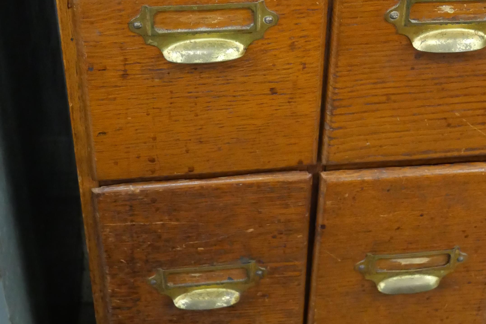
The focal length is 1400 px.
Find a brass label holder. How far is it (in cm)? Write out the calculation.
Position in the image: (201, 36)
Edge pixels: (131, 33), (275, 24)
Size in pixels = √((275 - 131)² + (33 - 24)²) = 144 px
Physical size ≈ 10.7 cm
Distance = focal length · physical size / size in pixels = 1400 · 10.7 / 144 = 104.0 cm
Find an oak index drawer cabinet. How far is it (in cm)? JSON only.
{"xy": [301, 43], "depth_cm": 106.6}
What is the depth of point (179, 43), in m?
1.038
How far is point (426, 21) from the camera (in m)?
1.064
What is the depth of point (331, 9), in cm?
105.8
